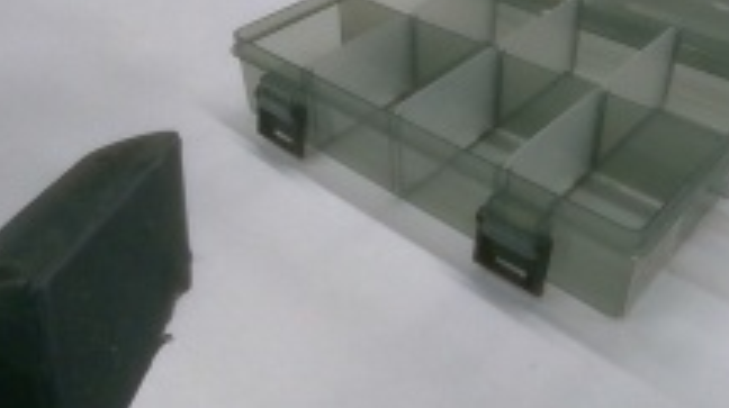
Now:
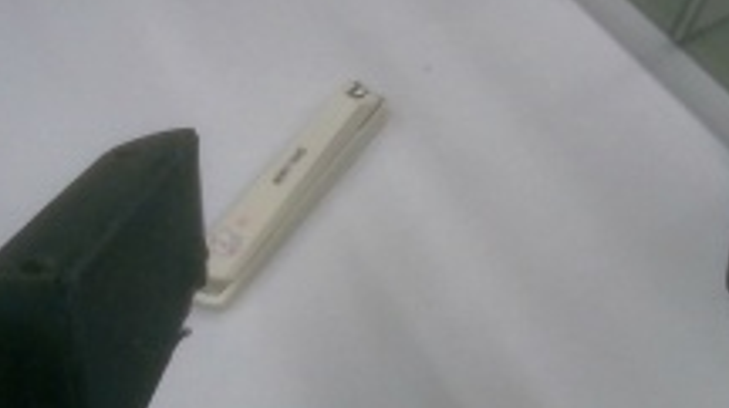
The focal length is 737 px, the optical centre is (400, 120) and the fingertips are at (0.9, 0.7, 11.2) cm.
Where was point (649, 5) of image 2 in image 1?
[375, 174]
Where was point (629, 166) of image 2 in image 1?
[369, 294]
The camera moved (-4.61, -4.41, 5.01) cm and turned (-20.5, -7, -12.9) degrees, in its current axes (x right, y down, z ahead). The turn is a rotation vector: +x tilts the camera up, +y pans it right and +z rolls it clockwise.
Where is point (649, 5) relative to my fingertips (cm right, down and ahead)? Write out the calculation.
Match in image 1: (375, 174)
Lens distortion: small
With the camera's turn undone = (375, 174) rotated by (20.5, 7, 12.9) degrees = (485, -91)
Parallax in x = 485 - 649 = -164 px
Pixels from centre = 485 - 400 = 85 px
Depth = (focal length * move right - pixels from centre * move ahead) / parallax = (737 * (-4.61) - 85 * 5.01) / (-164) = (-3397.57 - 425.85) / (-164) = -3823.42 / (-164) = 23.3 cm
Right of the camera = (x - centre x) * depth / focal length = (649 - 400) * 23.3 / 737 = 7.9 cm
Down from the camera = (y - centre y) * depth / focal length = (5 - 120) * 23.3 / 737 = -3.6 cm
From the fingertips = (right, down, depth) - fingertips = (7.9, -3.6, 23.3) - (0.9, 0.7, 11.2) = (7.0, -4.3, 12.1) cm
Would the fingertips close on that exact spot? no
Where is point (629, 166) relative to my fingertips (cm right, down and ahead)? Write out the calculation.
Match in image 1: (369, 294)
Lens distortion: small
With the camera's turn undone = (369, 294) rotated by (20.5, 7, 12.9) degrees = (451, 28)
Parallax in x = 451 - 629 = -178 px
Pixels from centre = 451 - 400 = 51 px
Depth = (focal length * move right - pixels from centre * move ahead) / parallax = (737 * (-4.61) - 51 * 5.01) / (-178) = (-3397.57 - 255.51) / (-178) = -3653.08 / (-178) = 20.5 cm
Right of the camera = (x - centre x) * depth / focal length = (629 - 400) * 20.5 / 737 = 6.4 cm
Down from the camera = (y - centre y) * depth / focal length = (166 - 120) * 20.5 / 737 = 1.3 cm
From the fingertips = (right, down, depth) - fingertips = (6.4, 1.3, 20.5) - (0.9, 0.7, 11.2) = (5.5, 0.6, 9.3) cm
Would the fingertips close on that exact spot? no
